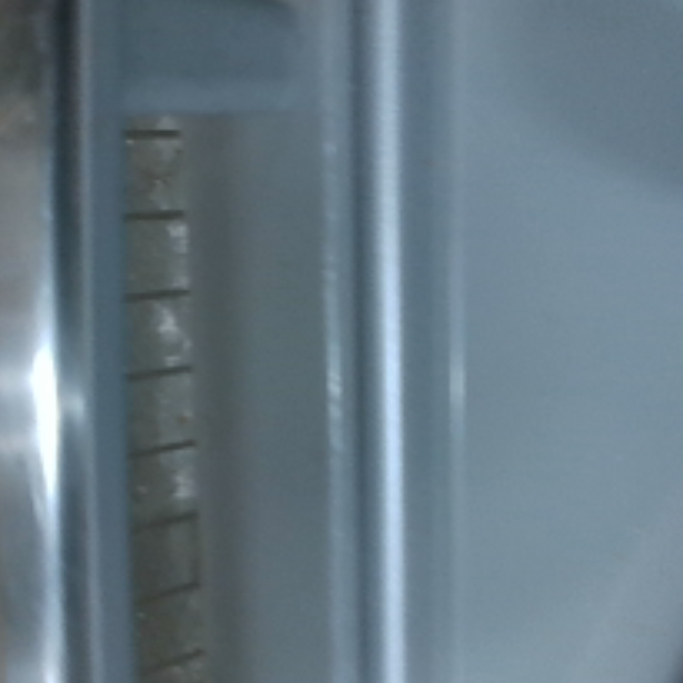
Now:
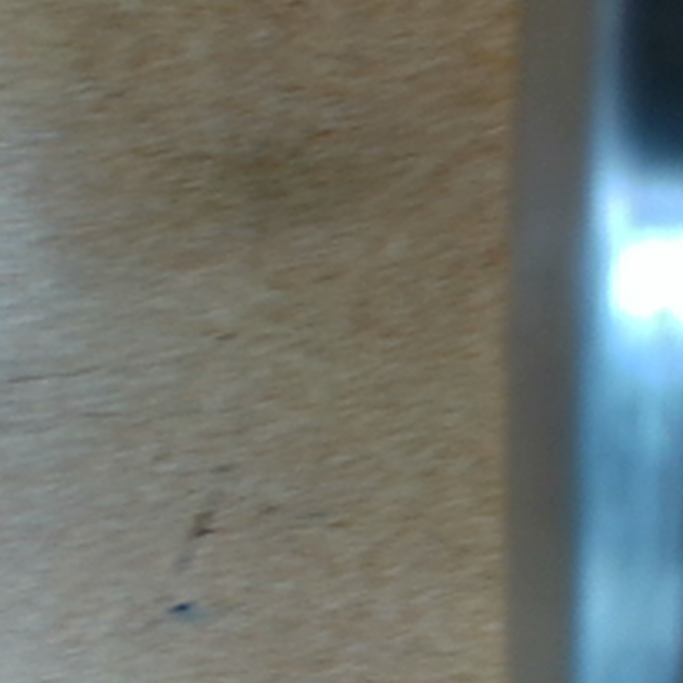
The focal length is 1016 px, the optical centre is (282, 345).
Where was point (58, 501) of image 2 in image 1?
out of view
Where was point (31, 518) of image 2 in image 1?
out of view
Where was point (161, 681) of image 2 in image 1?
out of view
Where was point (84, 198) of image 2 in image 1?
out of view
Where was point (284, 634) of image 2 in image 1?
out of view
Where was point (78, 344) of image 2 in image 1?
out of view
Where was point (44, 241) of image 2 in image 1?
out of view
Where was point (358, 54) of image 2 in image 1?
out of view
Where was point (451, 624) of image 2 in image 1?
out of view
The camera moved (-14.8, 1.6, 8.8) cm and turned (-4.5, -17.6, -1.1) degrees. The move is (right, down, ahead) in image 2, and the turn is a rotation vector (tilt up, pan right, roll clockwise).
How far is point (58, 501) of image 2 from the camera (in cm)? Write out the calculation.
Match in image 1: out of view, so can't triangulate
Estimated depth ≈ 22.5 cm
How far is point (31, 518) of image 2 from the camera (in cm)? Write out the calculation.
Match in image 1: out of view, so can't triangulate
Estimated depth ≈ 22.4 cm
